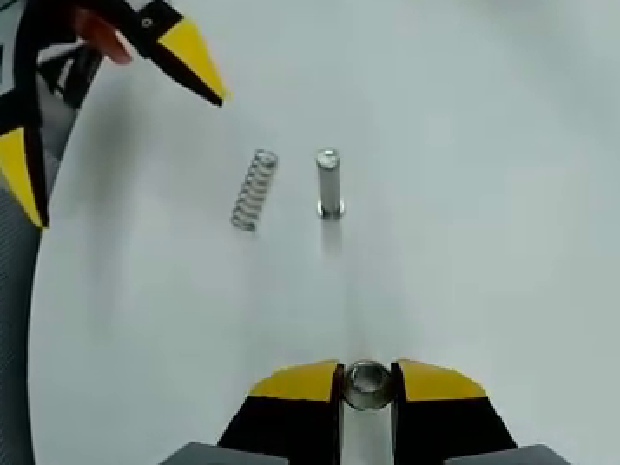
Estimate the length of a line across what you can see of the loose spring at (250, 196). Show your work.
True size ≈ 5.3 cm
Edges: (240, 229), (267, 150)
Apparent size = √((267 − 240)² + (229 − 150)²) = 83 px
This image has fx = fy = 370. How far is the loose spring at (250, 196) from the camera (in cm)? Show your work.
Depth = focal length × true size ÷ apparent size = 370 × 5.3 ÷ 83 = 23.6 cm
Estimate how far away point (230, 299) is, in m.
0.198
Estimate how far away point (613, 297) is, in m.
0.206
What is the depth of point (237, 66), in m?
0.285
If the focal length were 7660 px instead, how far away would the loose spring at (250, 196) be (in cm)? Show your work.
Depth = focal length × true size ÷ apparent size = 7660 × 5.3 ÷ 83 = 489.1 cm
